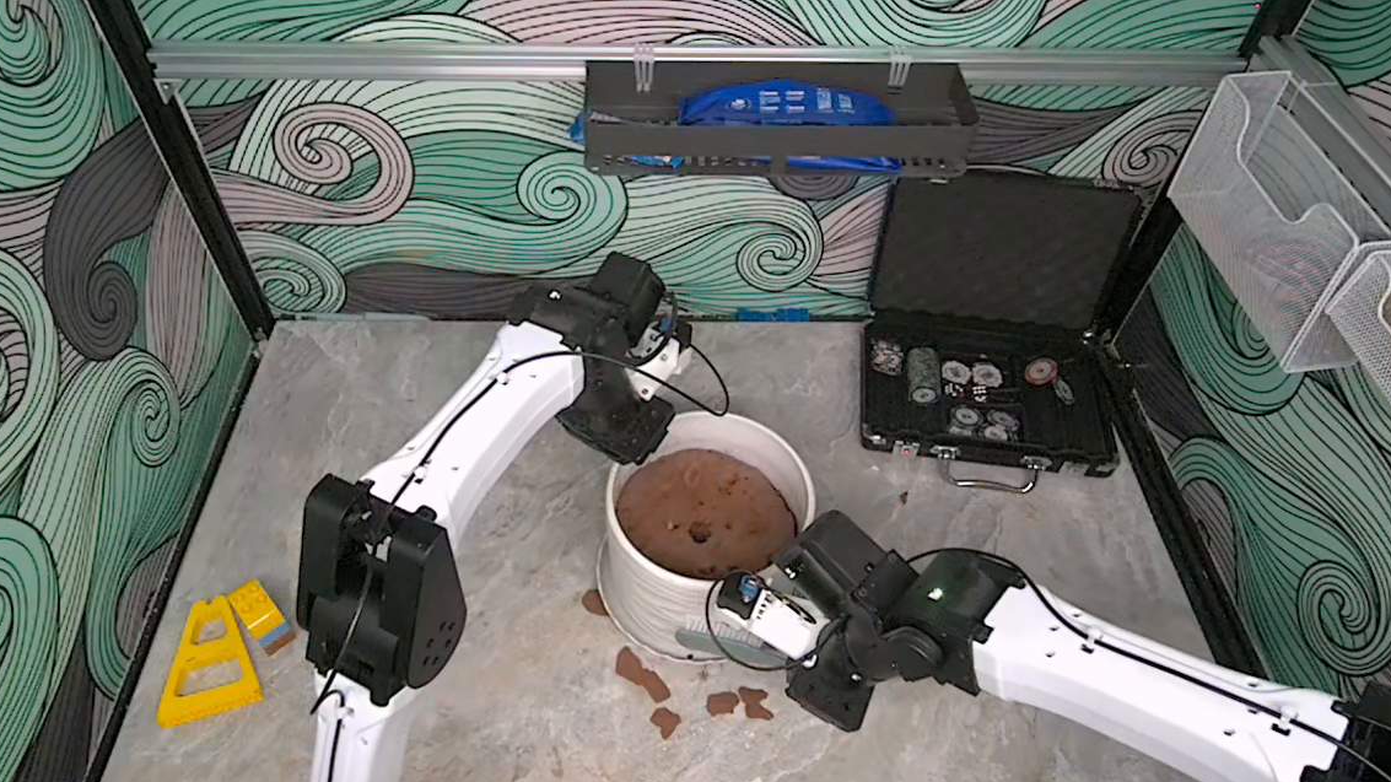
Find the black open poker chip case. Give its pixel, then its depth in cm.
(991, 285), 115.2 cm
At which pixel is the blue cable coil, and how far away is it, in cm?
(774, 106), 93.9 cm
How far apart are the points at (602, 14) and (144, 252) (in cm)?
57.5
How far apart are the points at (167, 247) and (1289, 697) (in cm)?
111.2
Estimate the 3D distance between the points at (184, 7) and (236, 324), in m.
0.429
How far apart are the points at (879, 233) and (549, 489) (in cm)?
52.9
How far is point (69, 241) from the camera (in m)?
0.868
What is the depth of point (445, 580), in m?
0.545
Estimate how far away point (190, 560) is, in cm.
99.4
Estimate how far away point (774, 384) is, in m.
1.166
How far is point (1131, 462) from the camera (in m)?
1.102
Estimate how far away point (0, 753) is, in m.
0.775
